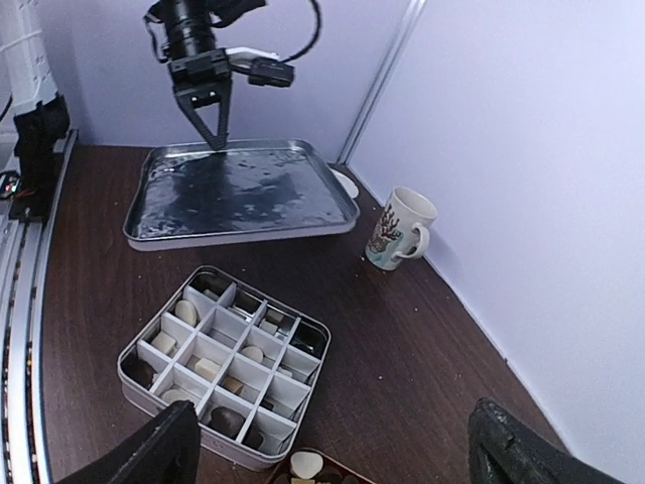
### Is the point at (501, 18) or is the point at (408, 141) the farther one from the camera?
point at (408, 141)

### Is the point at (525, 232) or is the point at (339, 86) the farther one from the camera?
point at (339, 86)

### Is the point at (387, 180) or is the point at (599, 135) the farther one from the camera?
point at (387, 180)

